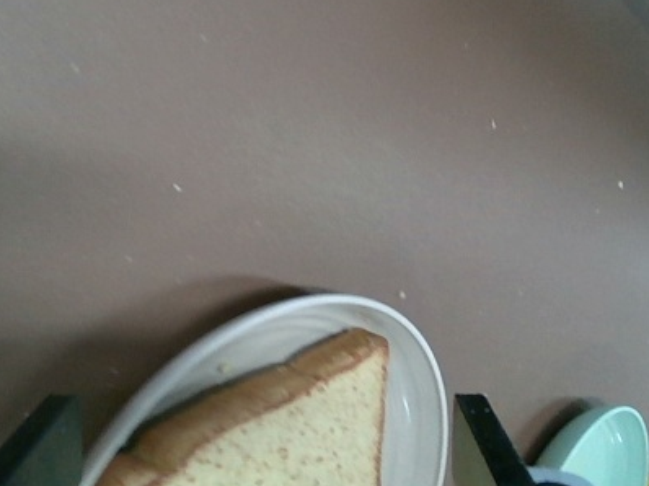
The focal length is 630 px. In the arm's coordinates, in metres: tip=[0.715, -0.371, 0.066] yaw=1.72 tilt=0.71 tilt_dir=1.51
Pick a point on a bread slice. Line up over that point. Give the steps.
Bread slice: pixel (264, 463)
Spot straight below the gripper: (145, 316)
Offset right in the picture ~ 0.030 m
Offset up in the picture ~ -0.060 m
Picture right, in the arm's axes = (cos(yaw), sin(yaw)) = (cos(1.72), sin(1.72)) = (-0.149, 0.989)
Picture up, in the arm's axes = (-sin(yaw), cos(yaw)) = (-0.989, -0.149)
Move = offset right * picture right + offset up * picture up = 0.030 * (-0.149, 0.989) + (-0.060) * (-0.989, -0.149) = (0.055, 0.039) m
New position = tip + move = (0.715, -0.371) + (0.055, 0.039) = (0.770, -0.332) m
Length of the move = sqrt(0.055**2 + 0.039**2) = 0.067 m
Lined up already (within 0.02 m)? 0.067 >= 0.02, so no
